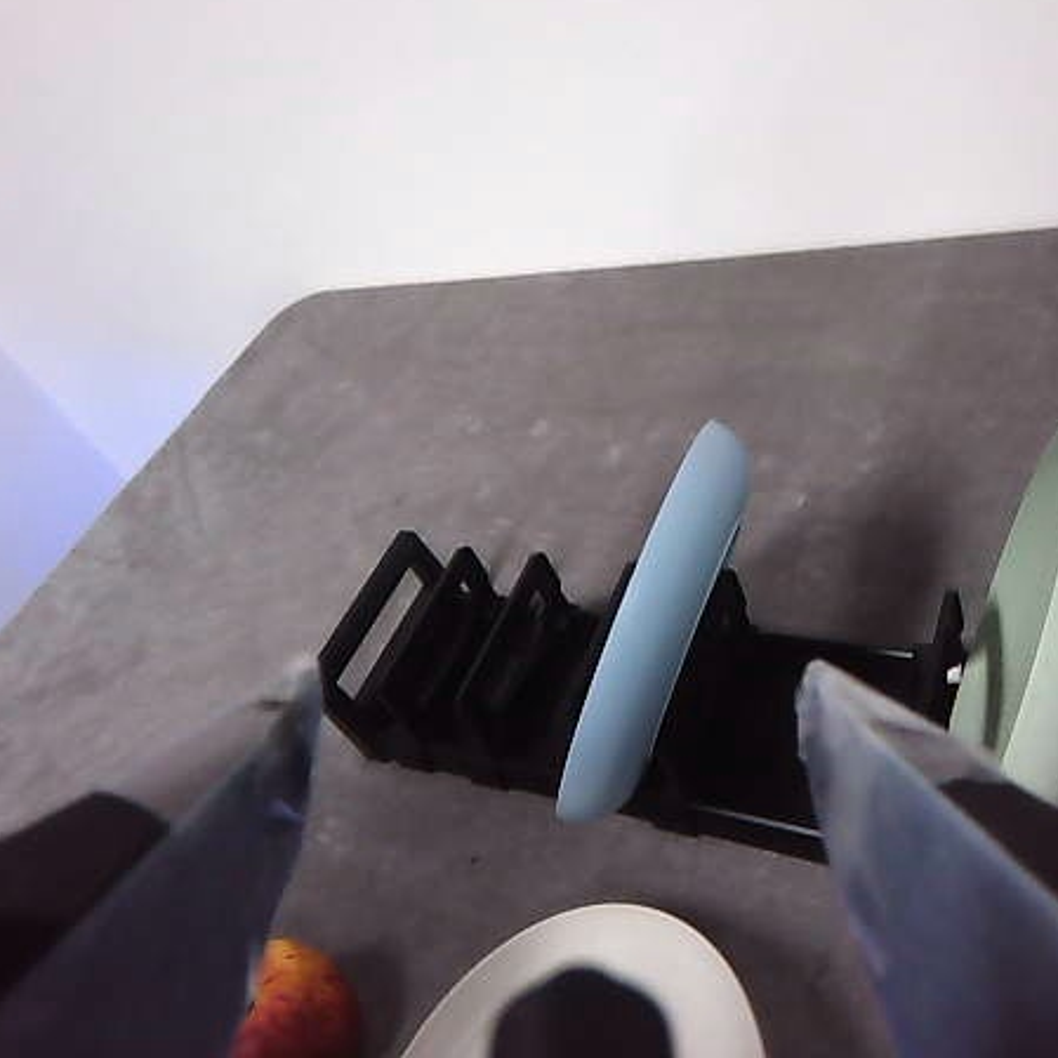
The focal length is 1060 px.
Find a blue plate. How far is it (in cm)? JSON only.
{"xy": [653, 611], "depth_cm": 40.1}
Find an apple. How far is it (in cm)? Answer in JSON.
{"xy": [293, 1004], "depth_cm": 47.9}
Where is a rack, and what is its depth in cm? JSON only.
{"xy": [503, 682], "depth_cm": 60.9}
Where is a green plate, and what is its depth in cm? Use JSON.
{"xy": [1054, 599], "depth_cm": 32.4}
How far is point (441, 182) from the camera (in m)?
0.940
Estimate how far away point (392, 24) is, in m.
0.834
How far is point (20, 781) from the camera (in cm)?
75.6
